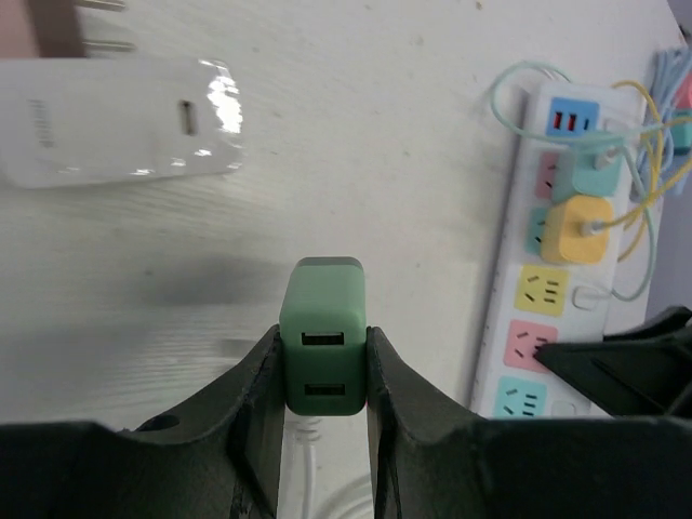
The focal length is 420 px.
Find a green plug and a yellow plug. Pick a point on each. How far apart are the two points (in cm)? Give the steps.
Green plug: pixel (322, 324), depth ~ 12.2 cm
Yellow plug: pixel (563, 243), depth ~ 27.6 cm
Difference across the image ~ 15.1 cm
Depth difference = 27.6 - 12.2 = 15.4 cm
Total distance = sqrt(difference across the image**2 + depth difference**2) = sqrt(15.1**2 + 15.4**2) = 21.6 cm
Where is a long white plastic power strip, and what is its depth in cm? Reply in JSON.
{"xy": [513, 388], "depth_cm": 30.4}
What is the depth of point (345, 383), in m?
0.128
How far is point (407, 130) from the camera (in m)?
0.251
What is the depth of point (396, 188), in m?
0.250
